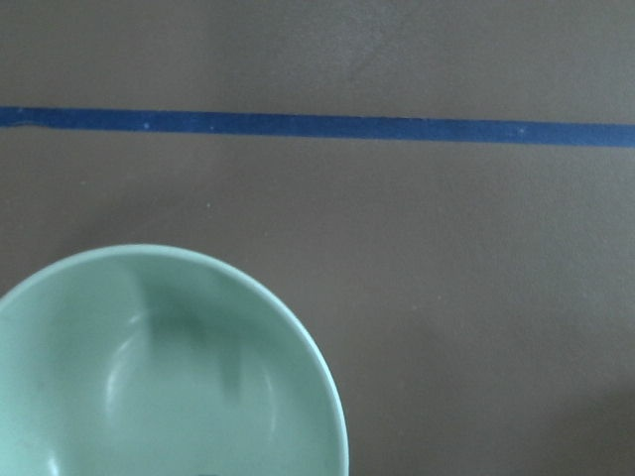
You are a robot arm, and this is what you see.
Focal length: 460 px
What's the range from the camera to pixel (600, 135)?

201 mm

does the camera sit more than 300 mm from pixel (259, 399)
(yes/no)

No

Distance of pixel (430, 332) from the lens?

198 mm

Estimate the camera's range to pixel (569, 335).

196 mm

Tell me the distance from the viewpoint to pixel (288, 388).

184 mm

